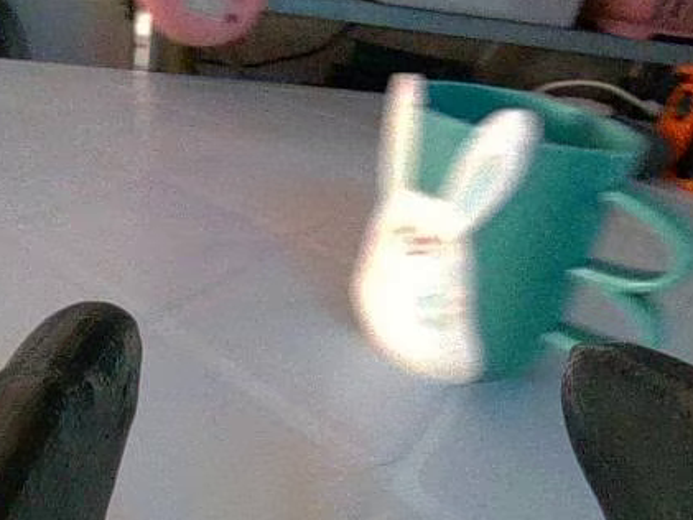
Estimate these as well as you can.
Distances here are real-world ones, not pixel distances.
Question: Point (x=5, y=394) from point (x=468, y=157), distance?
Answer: Roughly 15.2 centimeters

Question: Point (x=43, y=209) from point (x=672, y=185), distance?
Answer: Roughly 47.8 centimeters

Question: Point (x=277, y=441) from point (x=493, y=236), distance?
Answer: Roughly 9.3 centimeters

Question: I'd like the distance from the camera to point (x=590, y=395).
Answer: Roughly 9.4 centimeters

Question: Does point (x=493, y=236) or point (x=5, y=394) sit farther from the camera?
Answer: Point (x=493, y=236)

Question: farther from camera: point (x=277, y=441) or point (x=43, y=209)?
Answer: Point (x=43, y=209)

